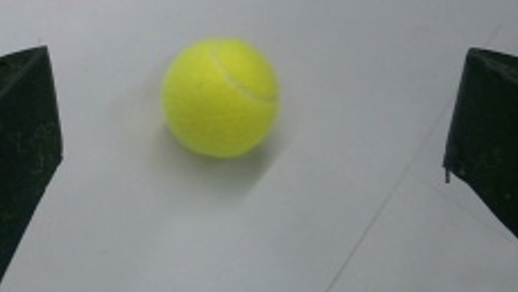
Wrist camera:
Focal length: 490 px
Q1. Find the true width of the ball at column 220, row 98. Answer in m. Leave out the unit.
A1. 0.063

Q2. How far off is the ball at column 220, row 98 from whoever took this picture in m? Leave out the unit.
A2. 0.250

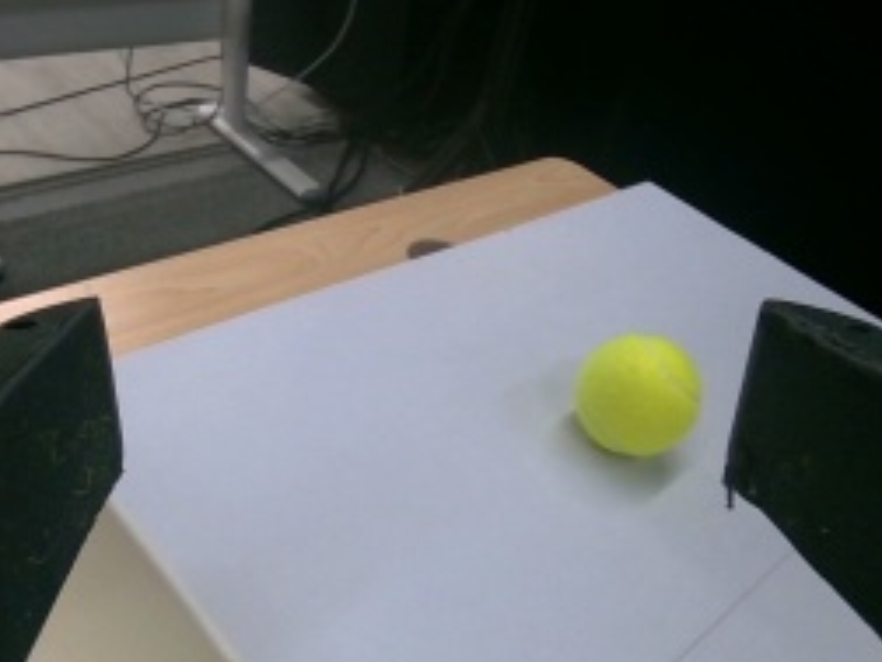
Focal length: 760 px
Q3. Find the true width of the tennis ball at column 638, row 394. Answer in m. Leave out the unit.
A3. 0.066

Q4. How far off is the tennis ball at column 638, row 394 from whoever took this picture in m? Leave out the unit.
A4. 0.391

